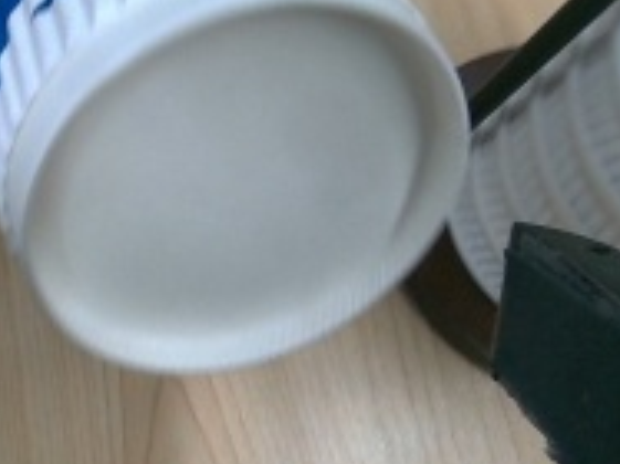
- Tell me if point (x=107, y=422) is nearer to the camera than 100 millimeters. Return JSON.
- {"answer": false}
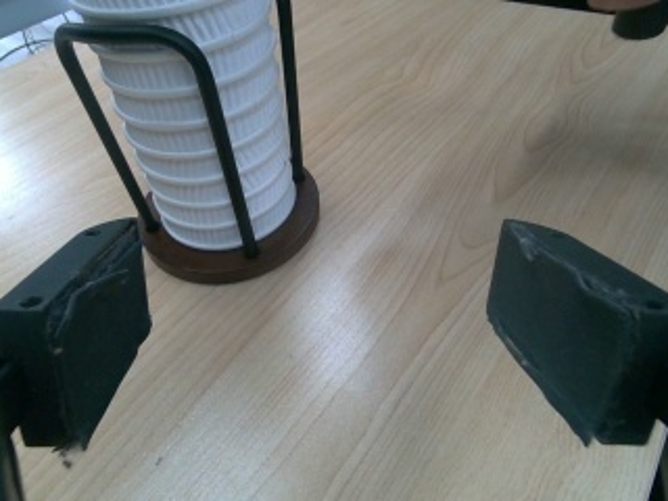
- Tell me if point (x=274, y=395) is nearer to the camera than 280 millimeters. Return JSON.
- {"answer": true}
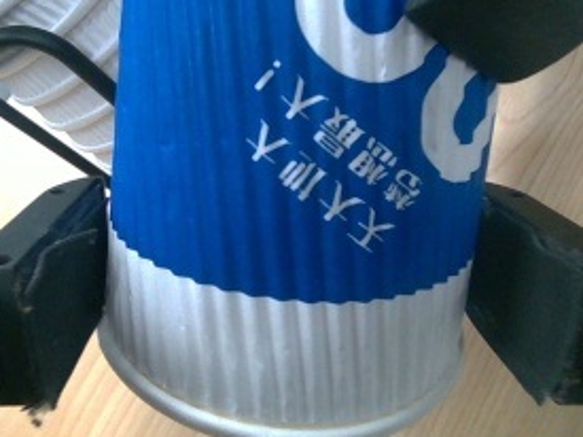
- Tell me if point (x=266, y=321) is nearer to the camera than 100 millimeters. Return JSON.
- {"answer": true}
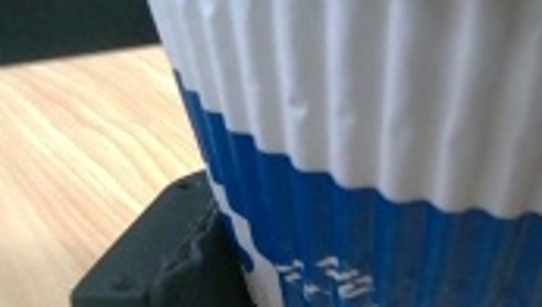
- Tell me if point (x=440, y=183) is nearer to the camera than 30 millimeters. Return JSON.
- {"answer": false}
